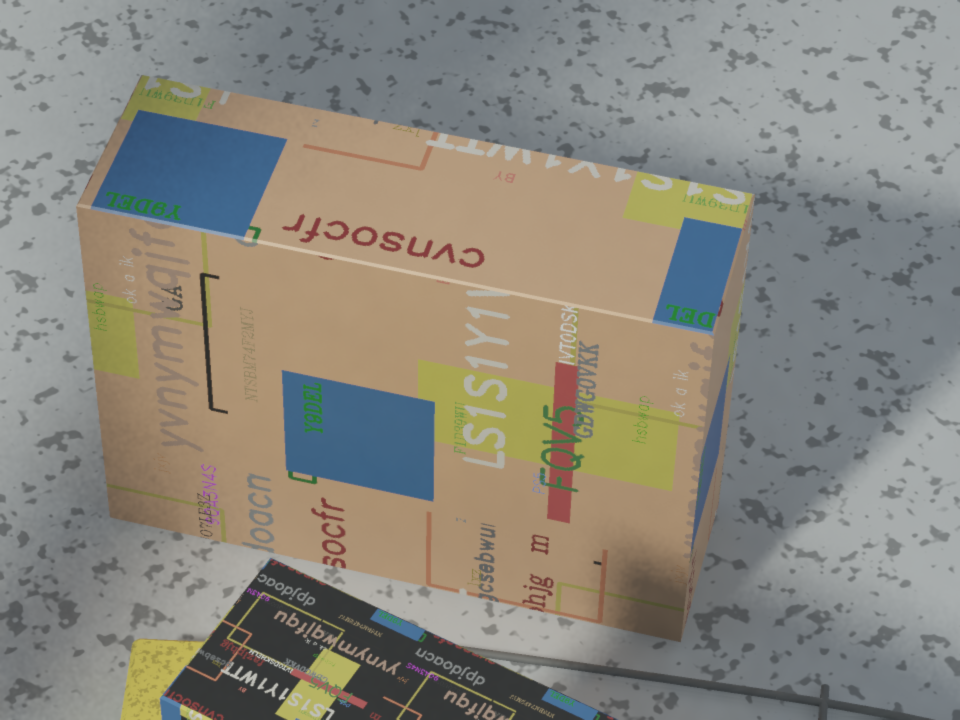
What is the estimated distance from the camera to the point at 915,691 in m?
1.122

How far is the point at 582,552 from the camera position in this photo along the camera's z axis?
1110mm

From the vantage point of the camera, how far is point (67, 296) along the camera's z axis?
1245 mm

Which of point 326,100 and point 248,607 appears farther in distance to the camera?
point 326,100

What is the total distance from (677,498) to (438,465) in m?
0.086

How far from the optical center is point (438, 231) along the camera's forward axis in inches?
40.96

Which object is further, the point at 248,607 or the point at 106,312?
the point at 106,312

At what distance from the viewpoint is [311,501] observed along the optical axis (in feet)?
3.705

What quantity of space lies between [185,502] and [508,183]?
0.188m

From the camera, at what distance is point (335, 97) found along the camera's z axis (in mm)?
1326

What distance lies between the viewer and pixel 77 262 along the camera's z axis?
125.8 cm

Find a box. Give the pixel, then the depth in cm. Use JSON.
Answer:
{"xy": [413, 352], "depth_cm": 105.6}

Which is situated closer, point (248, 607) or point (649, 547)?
point (248, 607)

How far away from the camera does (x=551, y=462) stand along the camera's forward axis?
3.540ft

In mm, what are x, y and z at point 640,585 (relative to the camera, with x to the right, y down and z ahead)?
(57, 81, 1116)

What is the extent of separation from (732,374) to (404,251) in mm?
148

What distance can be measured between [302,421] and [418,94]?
0.269 m

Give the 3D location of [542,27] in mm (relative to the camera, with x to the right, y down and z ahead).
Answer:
(27, -145, 1358)
